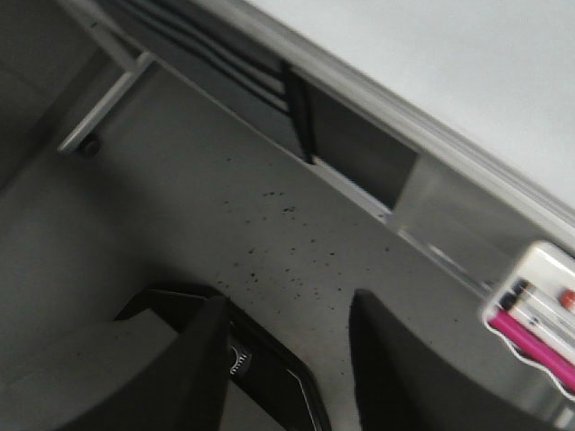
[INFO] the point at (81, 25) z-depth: 36.3 inches
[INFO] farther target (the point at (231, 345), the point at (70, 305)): the point at (70, 305)
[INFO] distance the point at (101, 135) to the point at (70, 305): 17.4 inches
